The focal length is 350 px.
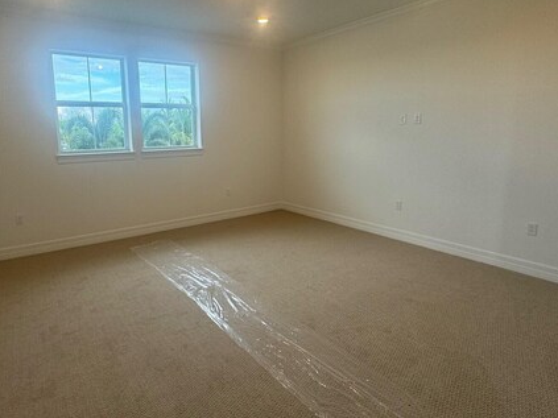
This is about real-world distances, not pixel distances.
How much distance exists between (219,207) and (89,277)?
2210 millimetres

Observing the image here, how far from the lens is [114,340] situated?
6.85 feet

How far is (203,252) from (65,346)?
1.72 m

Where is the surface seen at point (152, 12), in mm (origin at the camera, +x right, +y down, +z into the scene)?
(-1301, -2011, 3271)

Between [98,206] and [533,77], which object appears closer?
[533,77]

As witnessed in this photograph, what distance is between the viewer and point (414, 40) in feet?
12.2

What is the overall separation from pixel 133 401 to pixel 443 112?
3.58 meters

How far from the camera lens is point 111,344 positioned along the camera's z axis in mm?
2050

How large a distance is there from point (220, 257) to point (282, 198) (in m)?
2.31

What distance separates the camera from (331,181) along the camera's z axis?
482 centimetres

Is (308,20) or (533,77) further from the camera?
(308,20)

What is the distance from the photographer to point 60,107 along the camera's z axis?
3.37 meters

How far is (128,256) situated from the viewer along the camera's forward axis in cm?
344

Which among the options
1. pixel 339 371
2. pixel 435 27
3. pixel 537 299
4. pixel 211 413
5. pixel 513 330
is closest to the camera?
pixel 211 413

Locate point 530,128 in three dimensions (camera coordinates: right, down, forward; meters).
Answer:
(2.04, -0.68, 3.18)

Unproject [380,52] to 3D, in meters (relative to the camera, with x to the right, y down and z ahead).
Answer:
(1.10, -1.77, 4.00)

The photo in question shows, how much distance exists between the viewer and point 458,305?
2.75 meters

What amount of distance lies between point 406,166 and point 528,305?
171 cm

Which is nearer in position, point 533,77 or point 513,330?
point 513,330

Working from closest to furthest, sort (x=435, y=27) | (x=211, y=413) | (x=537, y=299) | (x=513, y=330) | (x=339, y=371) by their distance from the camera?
1. (x=211, y=413)
2. (x=339, y=371)
3. (x=513, y=330)
4. (x=537, y=299)
5. (x=435, y=27)

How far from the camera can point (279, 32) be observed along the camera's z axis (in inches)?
171

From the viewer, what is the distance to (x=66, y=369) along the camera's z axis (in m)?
1.81

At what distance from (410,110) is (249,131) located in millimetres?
2118
